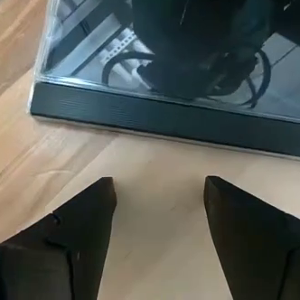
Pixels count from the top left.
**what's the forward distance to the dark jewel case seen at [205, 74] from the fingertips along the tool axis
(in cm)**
Roughly 2.2 cm ahead of the tips.

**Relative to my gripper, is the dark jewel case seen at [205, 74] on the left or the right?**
That's right.

